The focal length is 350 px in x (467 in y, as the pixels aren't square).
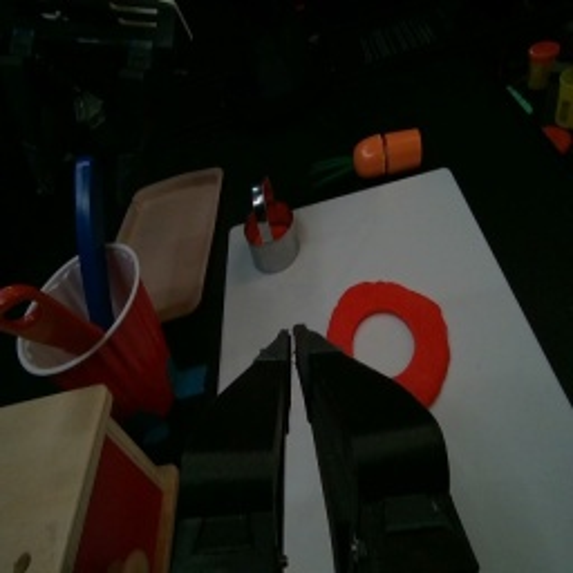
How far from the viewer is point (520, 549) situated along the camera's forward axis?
22.0 centimetres

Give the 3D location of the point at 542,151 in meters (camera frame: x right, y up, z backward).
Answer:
(0.292, 0.119, -0.398)

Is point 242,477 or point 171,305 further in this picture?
point 171,305

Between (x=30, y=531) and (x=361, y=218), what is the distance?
1.153 ft

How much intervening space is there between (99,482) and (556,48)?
0.963m

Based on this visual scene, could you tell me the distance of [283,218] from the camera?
0.398 meters

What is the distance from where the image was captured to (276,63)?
568mm

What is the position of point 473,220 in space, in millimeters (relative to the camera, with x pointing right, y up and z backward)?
(194, 54, -365)

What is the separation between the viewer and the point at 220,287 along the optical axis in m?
0.407

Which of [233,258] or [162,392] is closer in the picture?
[162,392]

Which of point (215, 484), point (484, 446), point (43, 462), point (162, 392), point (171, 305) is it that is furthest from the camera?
point (171, 305)

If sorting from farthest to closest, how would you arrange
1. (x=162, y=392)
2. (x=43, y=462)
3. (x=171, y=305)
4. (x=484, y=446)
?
(x=171, y=305) → (x=162, y=392) → (x=484, y=446) → (x=43, y=462)

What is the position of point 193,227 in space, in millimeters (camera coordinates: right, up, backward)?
(-129, 64, -481)

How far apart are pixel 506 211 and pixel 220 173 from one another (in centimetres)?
37.1

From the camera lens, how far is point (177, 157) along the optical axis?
60.1cm

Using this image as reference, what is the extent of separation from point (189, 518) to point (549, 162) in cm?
46.5

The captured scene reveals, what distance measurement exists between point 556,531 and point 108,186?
0.669 m

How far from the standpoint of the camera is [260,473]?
0.070 metres

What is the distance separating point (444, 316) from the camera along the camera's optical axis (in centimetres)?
31.6

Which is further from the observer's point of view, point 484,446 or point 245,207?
point 245,207

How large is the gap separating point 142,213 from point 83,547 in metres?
0.408

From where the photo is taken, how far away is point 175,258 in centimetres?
45.6

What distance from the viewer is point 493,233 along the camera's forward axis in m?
0.354
